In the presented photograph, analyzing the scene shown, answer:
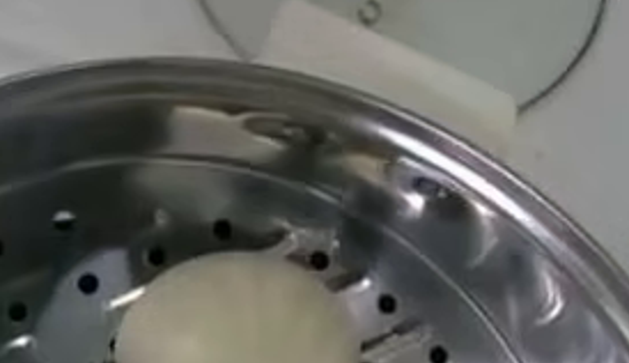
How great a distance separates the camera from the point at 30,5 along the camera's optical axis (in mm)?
423

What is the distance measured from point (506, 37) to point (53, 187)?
0.332 metres

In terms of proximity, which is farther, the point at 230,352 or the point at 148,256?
the point at 148,256

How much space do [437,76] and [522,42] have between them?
0.275m

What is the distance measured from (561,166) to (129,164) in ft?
1.000

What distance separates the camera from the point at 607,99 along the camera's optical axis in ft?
1.630

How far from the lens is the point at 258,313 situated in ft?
0.749

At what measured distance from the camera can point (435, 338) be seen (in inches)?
10.36

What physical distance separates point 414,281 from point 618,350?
0.234 feet

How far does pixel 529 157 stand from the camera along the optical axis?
1.553 ft

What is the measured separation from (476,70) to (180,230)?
27.9 cm

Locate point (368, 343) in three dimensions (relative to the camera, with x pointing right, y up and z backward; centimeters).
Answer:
(1.7, -5.5, -26.0)

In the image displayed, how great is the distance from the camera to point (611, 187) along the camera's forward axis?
1.572 ft

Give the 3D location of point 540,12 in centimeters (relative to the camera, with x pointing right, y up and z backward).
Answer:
(13.9, 10.6, -50.2)

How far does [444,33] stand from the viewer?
48.0 cm

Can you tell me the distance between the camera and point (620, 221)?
0.474m

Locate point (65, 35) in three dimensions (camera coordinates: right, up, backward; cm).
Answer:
(-14.5, 8.5, -42.4)

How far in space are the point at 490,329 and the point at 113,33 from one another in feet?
0.919

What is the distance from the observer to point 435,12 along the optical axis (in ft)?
1.583
